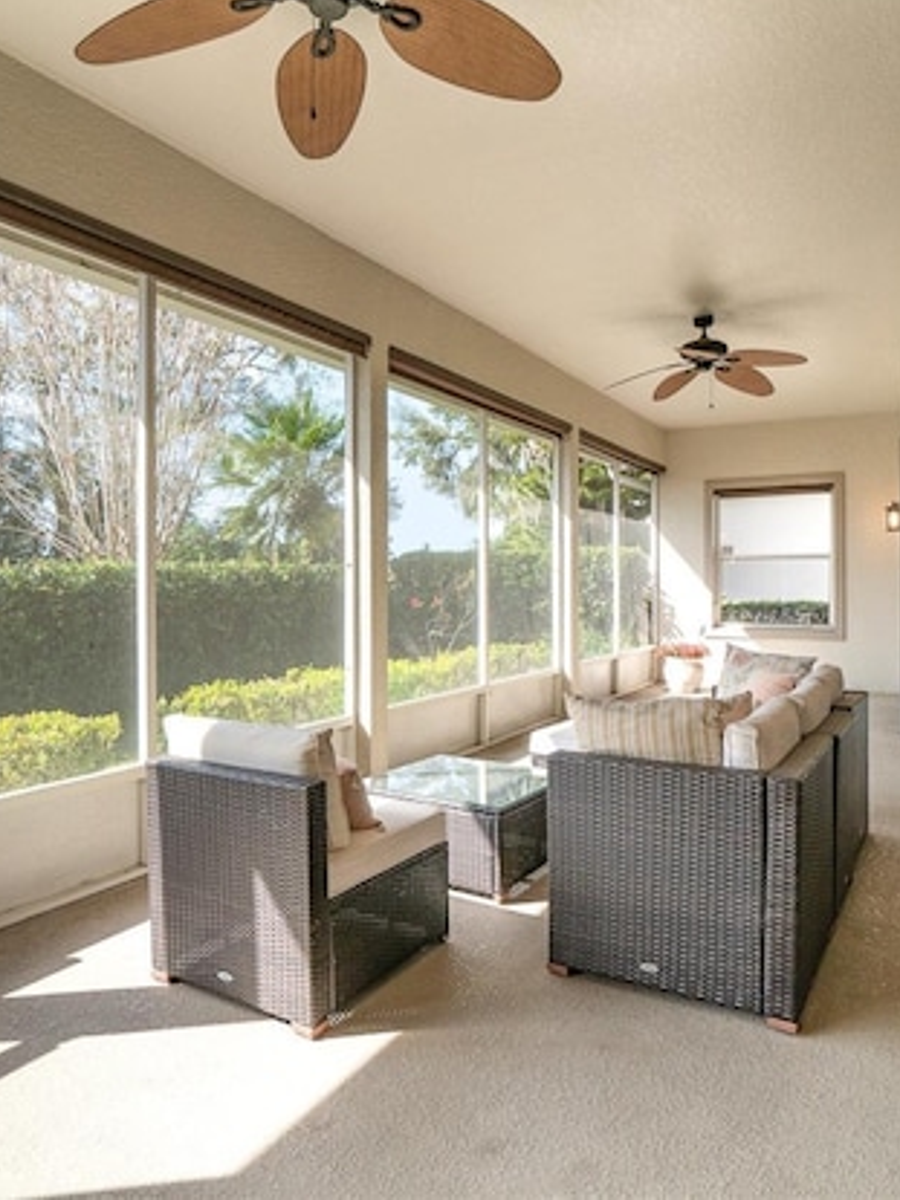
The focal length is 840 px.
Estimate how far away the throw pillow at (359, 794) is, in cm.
271.9
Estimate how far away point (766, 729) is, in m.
2.418
